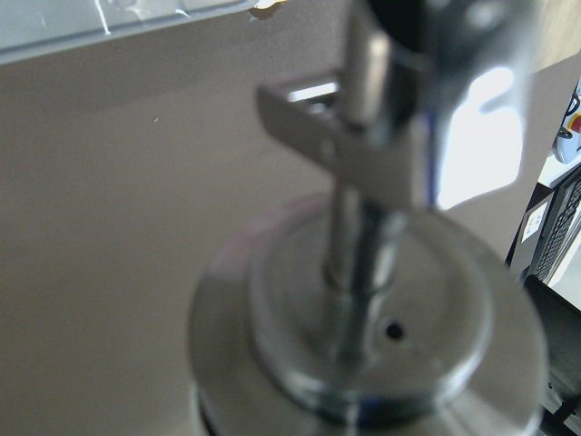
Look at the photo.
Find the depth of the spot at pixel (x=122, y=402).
The spot at pixel (x=122, y=402) sits 14.2 inches from the camera.
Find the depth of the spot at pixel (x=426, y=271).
The spot at pixel (x=426, y=271) sits 5.3 inches from the camera.
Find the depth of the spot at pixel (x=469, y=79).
The spot at pixel (x=469, y=79) sits 3.1 inches from the camera.
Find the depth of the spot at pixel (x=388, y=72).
The spot at pixel (x=388, y=72) sits 3.1 inches from the camera.
